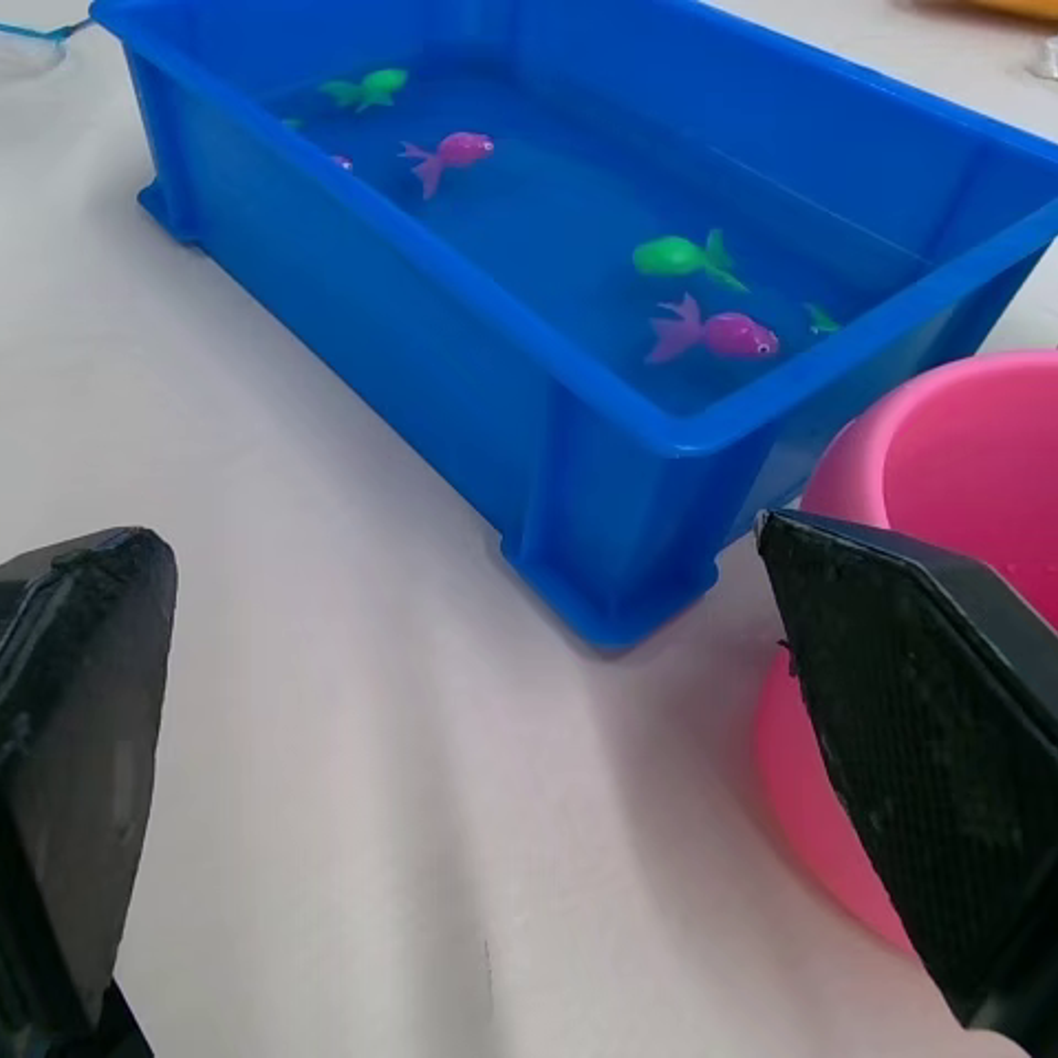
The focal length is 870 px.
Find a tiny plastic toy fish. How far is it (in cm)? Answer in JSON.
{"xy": [816, 318], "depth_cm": 28.8}
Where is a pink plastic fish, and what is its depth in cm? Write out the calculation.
Location: (735, 336)
Edge pixels: (656, 330), (762, 325)
Size in the image = sqrt((762 - 656)^2 + (330 - 325)^2) = 106 px
Actual size: about 3.3 cm
Distance = focal length * actual size / size in the image = 870 * 3.3 / 106 = 27.1 cm
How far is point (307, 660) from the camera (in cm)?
21.4
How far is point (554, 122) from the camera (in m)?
0.383
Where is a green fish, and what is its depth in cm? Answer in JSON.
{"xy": [382, 87], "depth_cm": 38.5}
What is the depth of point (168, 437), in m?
0.269
